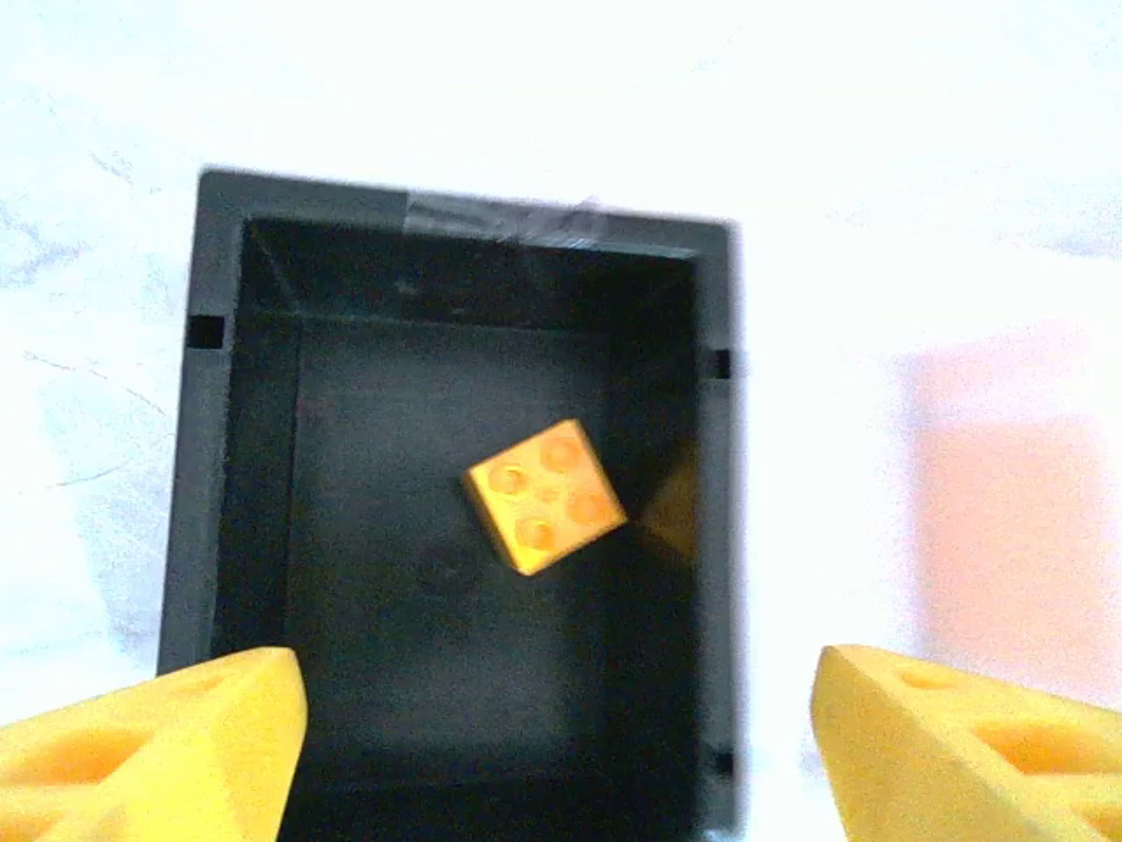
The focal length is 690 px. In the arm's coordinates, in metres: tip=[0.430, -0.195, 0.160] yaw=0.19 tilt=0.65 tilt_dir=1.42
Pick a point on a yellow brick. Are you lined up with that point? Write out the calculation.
Yellow brick: at (544, 497)
Spot straight below the gripper: (452, 597)
Error right in the image ≈ 0.020 m
Error up in the image ≈ 0.030 m
Image right, in the arm's axes = (cos(yaw), sin(yaw)) = (cos(0.19), sin(0.19)) = (0.982, 0.189)
Image up, in the arm's axes = (-sin(yaw), cos(yaw)) = (-0.189, 0.982)
Move = error right × image right + error up × image up = 0.020 × (0.982, 0.189) + 0.030 × (-0.189, 0.982) = (0.014, 0.033) m
Goal = tip + move = (0.430, -0.195) + (0.014, 0.033) = (0.444, -0.162) m
Distance to move = √(0.014² + 0.033²) = 0.036 m
Lined up (within 0.02 m)? 0.036 ≥ 0.02, so no
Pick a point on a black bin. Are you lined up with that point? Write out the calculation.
Black bin: at (228, 437)
Spot straight below the gripper: (452, 597)
Error right in the image ≈ -0.053 m
Error up in the image ≈ 0.040 m
Image right, in the arm's axes = (cos(yaw), sin(yaw)) = (cos(0.19), sin(0.19)) = (0.982, 0.189)
Image up, in the arm's axes = (-sin(yaw), cos(yaw)) = (-0.189, 0.982)
Move = error right × image right + error up × image up = -0.053 × (0.982, 0.189) + 0.040 × (-0.189, 0.982) = (-0.060, 0.029) m
Goal = tip + move = (0.430, -0.195) + (-0.060, 0.029) = (0.370, -0.166) m
Distance to move = √((-0.060)² + 0.029²) = 0.067 m
Lined up (within 0.02 m)? 0.067 ≥ 0.02, so no
